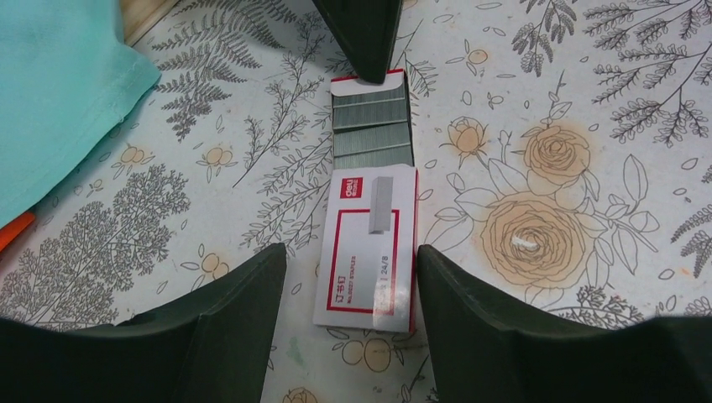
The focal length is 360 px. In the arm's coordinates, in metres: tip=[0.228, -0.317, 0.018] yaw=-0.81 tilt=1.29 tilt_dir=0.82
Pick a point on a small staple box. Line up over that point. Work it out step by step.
Small staple box: pixel (369, 252)
Where the gripper would land: (352, 250)
Error right in the picture ≈ 0.007 m
Error up in the picture ≈ -0.001 m
Picture right, in the arm's axes = (cos(yaw), sin(yaw)) = (cos(-0.81), sin(-0.81)) = (0.689, -0.724)
Picture up, in the arm's axes = (-sin(yaw), cos(yaw)) = (0.724, 0.689)
Move = error right × picture right + error up × picture up = 0.007 × (0.689, -0.724) + (-0.001) × (0.724, 0.689) = (0.004, -0.006) m
New position = tip + move = (0.228, -0.317) + (0.004, -0.006) = (0.232, -0.323) m
Distance to move = √(0.004² + (-0.006)²) = 0.007 m
Lined up to begin with (within 0.02 m)? 0.007 < 0.02, so yes
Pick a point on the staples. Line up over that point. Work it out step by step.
Staples: pixel (373, 126)
Where the gripper would land: (352, 250)
Error right in the picture ≈ 0.009 m
Error up in the picture ≈ 0.060 m
Picture right, in the arm's axes = (cos(yaw), sin(yaw)) = (cos(-0.81), sin(-0.81)) = (0.689, -0.724)
Picture up, in the arm's axes = (-sin(yaw), cos(yaw)) = (0.724, 0.689)
Move = error right × picture right + error up × picture up = 0.009 × (0.689, -0.724) + 0.060 × (0.724, 0.689) = (0.050, 0.035) m
New position = tip + move = (0.228, -0.317) + (0.050, 0.035) = (0.278, -0.282) m
Distance to move = √(0.050² + 0.035²) = 0.061 m
Lined up to begin with (within 0.02 m)? 0.061 ≥ 0.02, so no
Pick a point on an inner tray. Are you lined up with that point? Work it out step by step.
Inner tray: pixel (401, 80)
Where the gripper would land: (352, 250)
Error right in the picture ≈ 0.024 m
Error up in the picture ≈ 0.085 m
Picture right, in the arm's axes = (cos(yaw), sin(yaw)) = (cos(-0.81), sin(-0.81)) = (0.689, -0.724)
Picture up, in the arm's axes = (-sin(yaw), cos(yaw)) = (0.724, 0.689)
Move = error right × picture right + error up × picture up = 0.024 × (0.689, -0.724) + 0.085 × (0.724, 0.689) = (0.078, 0.041) m
New position = tip + move = (0.228, -0.317) + (0.078, 0.041) = (0.306, -0.276) m
Distance to move = √(0.078² + 0.041²) = 0.088 m
Lined up (within 0.02 m)? 0.088 ≥ 0.02, so no
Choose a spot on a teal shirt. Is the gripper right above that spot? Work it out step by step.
Teal shirt: pixel (59, 92)
Where the gripper would land: (352, 250)
Error right in the picture ≈ -0.167 m
Error up in the picture ≈ 0.097 m
Picture right, in the arm's axes = (cos(yaw), sin(yaw)) = (cos(-0.81), sin(-0.81)) = (0.689, -0.724)
Picture up, in the arm's axes = (-sin(yaw), cos(yaw)) = (0.724, 0.689)
Move = error right × picture right + error up × picture up = -0.167 × (0.689, -0.724) + 0.097 × (0.724, 0.689) = (-0.045, 0.188) m
New position = tip + move = (0.228, -0.317) + (-0.045, 0.188) = (0.183, -0.129) m
Distance to move = √((-0.045)² + 0.188²) = 0.193 m
Lined up (within 0.02 m)? 0.193 ≥ 0.02, so no
